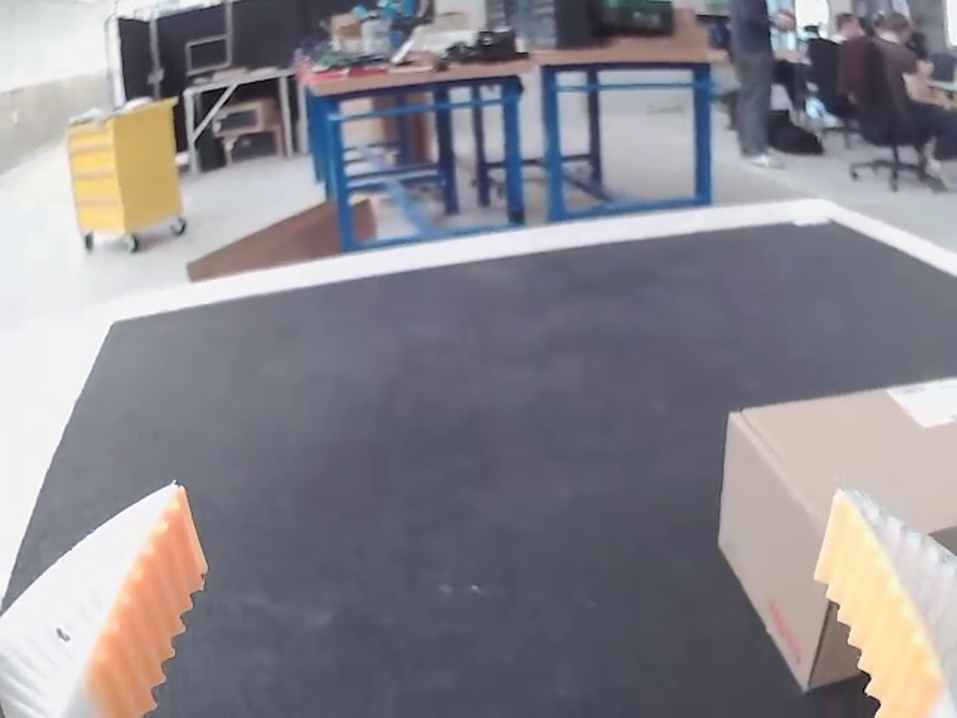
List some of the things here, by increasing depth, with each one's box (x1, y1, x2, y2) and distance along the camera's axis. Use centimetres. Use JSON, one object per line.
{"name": "brown cardboard box", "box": [719, 378, 957, 690], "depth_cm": 36.3}
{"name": "brown wooden board", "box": [187, 199, 377, 283], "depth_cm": 318.6}
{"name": "yellow drawer cabinet", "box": [67, 99, 187, 251], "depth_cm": 446.2}
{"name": "black office chair", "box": [849, 42, 930, 191], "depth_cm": 518.4}
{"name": "black office chair", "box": [807, 37, 857, 147], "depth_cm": 548.1}
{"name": "brown cardboard box", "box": [329, 13, 362, 39], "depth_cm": 591.6}
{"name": "black backpack", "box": [769, 111, 824, 156], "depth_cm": 615.1}
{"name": "brown cardboard box", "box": [212, 99, 281, 138], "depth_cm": 726.4}
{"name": "white metal table", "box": [182, 67, 296, 175], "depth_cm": 749.1}

